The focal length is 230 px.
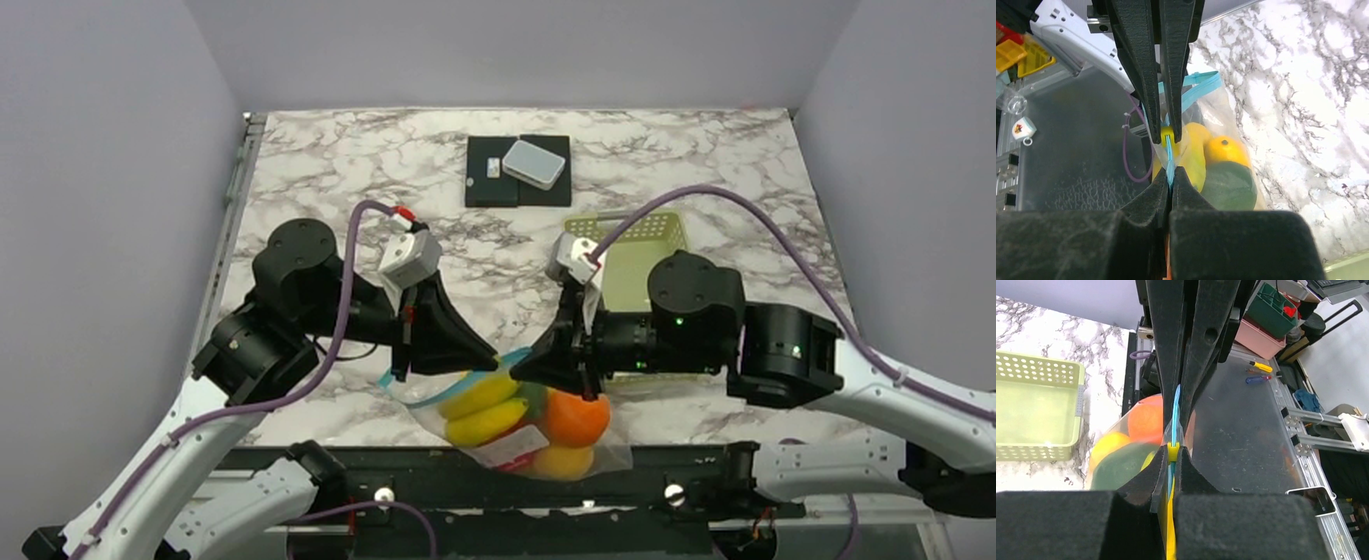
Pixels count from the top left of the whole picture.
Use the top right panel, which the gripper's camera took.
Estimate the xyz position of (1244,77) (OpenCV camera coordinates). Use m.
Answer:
(0.145, -0.153, 0.548)

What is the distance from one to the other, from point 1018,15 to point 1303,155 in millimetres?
546

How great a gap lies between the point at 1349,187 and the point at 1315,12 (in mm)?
431

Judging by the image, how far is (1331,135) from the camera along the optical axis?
1.466 ft

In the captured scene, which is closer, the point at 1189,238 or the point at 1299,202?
the point at 1189,238

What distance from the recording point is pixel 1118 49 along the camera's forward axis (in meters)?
0.162

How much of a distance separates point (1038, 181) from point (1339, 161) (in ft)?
2.332

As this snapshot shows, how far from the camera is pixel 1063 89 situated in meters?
0.713

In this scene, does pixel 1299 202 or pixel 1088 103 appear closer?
pixel 1299 202

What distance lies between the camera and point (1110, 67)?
0.412 meters

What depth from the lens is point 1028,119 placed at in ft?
2.256

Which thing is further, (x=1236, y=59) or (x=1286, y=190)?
(x=1236, y=59)

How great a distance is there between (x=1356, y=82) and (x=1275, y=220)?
0.574 m

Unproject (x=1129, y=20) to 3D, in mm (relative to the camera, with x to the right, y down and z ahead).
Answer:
(-27, -59, 111)

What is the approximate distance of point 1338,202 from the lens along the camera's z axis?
40.4cm

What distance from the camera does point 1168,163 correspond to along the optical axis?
0.444 feet

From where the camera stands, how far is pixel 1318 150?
445 mm
